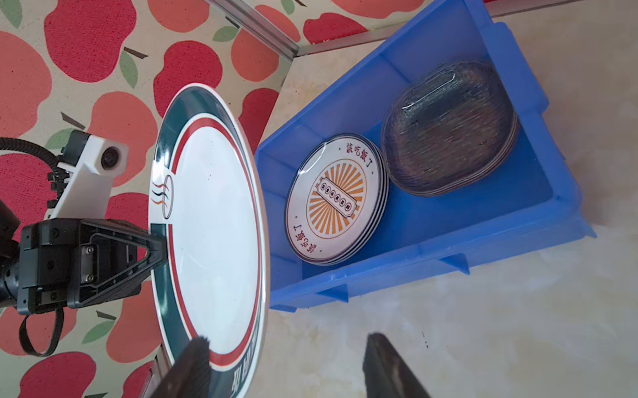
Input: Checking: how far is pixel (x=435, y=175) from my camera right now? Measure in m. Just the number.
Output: 0.380
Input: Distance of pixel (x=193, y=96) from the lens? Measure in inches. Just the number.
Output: 7.8
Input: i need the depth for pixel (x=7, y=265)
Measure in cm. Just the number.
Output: 27.5
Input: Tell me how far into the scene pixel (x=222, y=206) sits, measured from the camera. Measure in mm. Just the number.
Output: 193
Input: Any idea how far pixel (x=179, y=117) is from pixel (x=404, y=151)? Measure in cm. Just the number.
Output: 28.1
